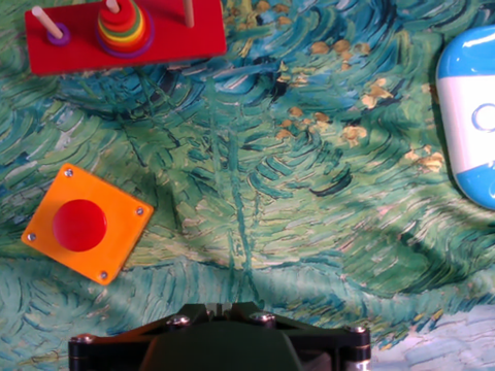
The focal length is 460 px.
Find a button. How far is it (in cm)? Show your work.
Position in the image: (488, 114)
Edge pixels: (487, 104), (487, 131)
Size in the image = 131 − 104 = 27 px
True size ≈ 2.4 cm
Depth = focal length × true size / size in the image = 460 × 2.4 / 27 = 40.9 cm
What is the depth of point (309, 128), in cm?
44.1
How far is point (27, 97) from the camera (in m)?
0.433
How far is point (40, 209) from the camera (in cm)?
37.4
